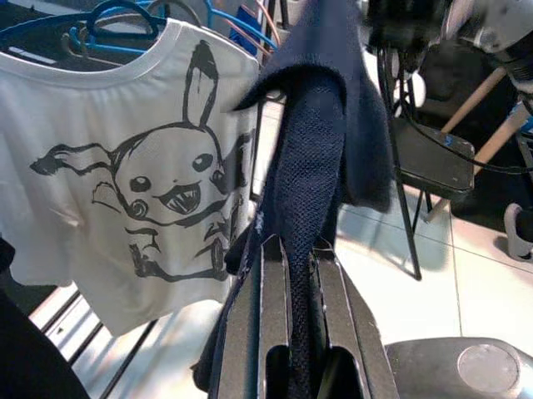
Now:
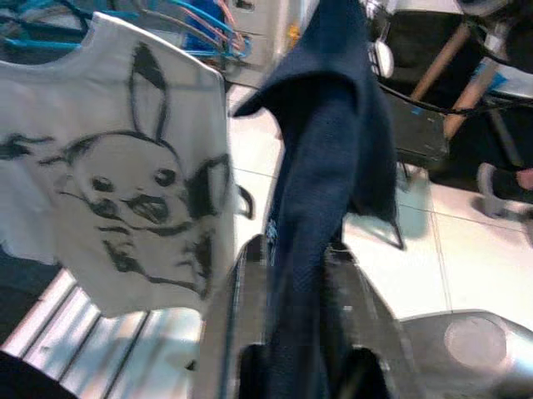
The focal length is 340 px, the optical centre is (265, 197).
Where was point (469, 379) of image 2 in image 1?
out of view
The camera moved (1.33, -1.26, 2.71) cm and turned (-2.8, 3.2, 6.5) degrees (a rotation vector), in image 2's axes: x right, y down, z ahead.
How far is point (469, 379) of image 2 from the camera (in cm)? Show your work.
In image 1: out of view, so can't triangulate
Depth by eye ≈ 32.1 cm
